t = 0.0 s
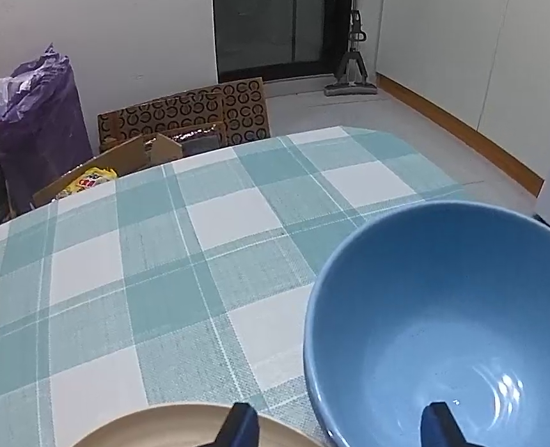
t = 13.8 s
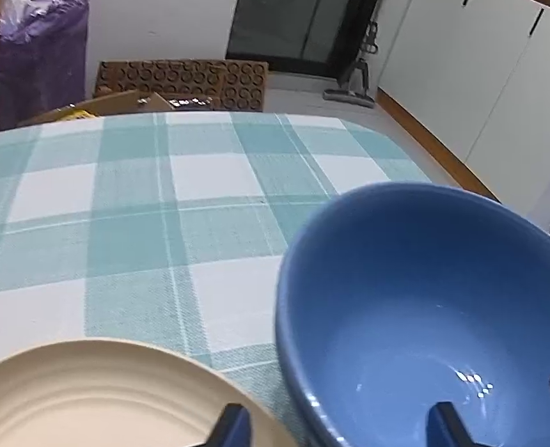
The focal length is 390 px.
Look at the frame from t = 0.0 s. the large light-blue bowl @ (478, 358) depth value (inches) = 8.3
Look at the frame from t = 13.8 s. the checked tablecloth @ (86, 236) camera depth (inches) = 10.8
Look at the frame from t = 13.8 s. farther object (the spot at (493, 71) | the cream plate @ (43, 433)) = spot at (493, 71)
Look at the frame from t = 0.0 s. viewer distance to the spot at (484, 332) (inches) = 8.5
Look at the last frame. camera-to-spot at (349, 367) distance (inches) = 7.1
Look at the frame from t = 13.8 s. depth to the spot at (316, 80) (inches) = 75.3
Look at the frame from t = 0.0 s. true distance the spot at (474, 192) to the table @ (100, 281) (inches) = 47.9
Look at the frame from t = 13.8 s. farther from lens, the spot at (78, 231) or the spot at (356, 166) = spot at (356, 166)
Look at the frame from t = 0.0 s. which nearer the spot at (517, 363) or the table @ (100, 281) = spot at (517, 363)
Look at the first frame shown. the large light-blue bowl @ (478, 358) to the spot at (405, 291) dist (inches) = 2.6
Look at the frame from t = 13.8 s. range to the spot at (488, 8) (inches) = 48.5
